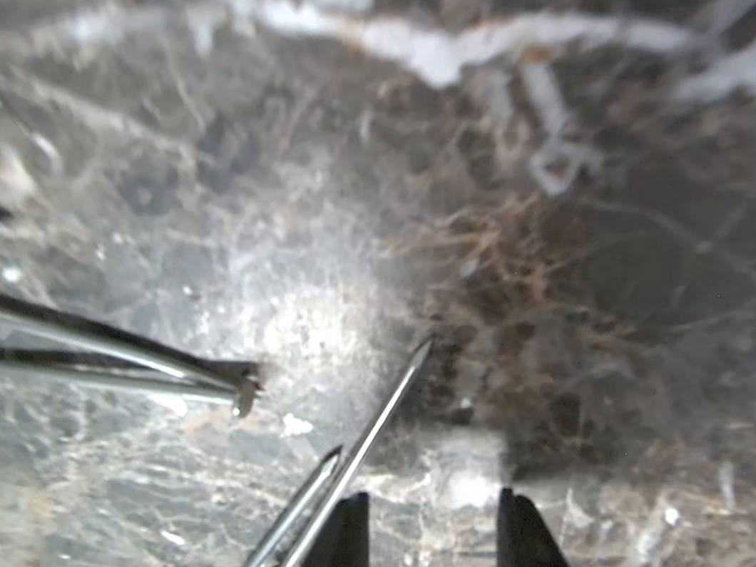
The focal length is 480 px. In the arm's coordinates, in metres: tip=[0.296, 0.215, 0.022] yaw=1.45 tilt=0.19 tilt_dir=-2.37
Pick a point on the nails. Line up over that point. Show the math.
Nails: pixel (386, 401)
Spot straight below the gripper: (437, 471)
Offset right in the image: about -0.011 m
Offset up in the image: about 0.016 m
Image right, in the arm's axes = (cos(yaw), sin(yaw)) = (cos(1.45), sin(1.45)) = (0.121, 0.993)
Image up, in the arm's axes = (-sin(yaw), cos(yaw)) = (-0.993, 0.121)
Move = offset right * image right + offset up * image up = -0.011 * (0.121, 0.993) + 0.016 * (-0.993, 0.121) = (-0.017, -0.009) m
New position = tip + move = (0.296, 0.215) + (-0.017, -0.009) = (0.279, 0.206) m
Distance to move = sqrt((-0.017)^2 + (-0.009)^2) = 0.019 m
Lined up before moving (within 0.02 m)? 0.019 < 0.02, so yes
